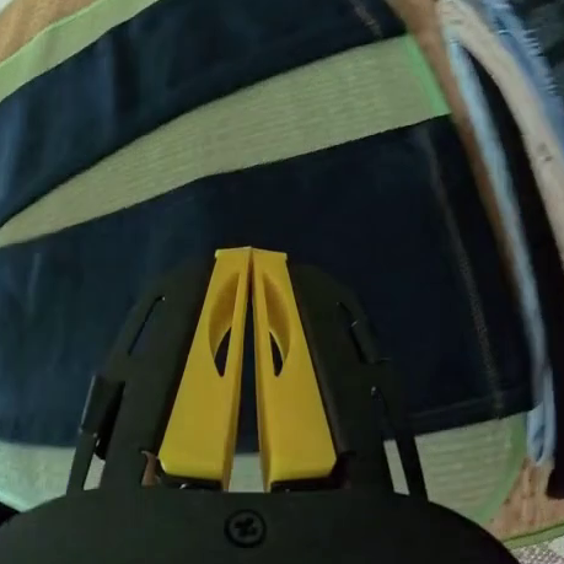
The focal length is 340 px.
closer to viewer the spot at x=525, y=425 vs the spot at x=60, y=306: The spot at x=525, y=425.
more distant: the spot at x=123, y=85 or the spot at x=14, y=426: The spot at x=123, y=85.
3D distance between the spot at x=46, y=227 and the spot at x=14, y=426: 20 cm.
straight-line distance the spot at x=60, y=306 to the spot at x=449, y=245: 31 cm.
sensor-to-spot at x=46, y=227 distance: 29 cm.
